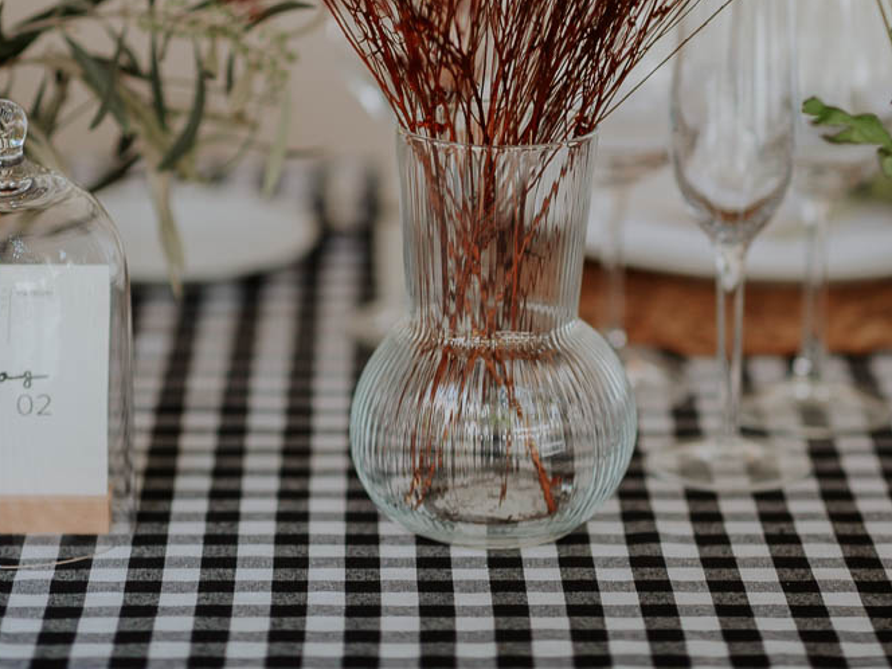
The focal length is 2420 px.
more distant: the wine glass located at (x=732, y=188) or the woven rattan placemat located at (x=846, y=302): the woven rattan placemat
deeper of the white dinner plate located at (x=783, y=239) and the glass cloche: the white dinner plate
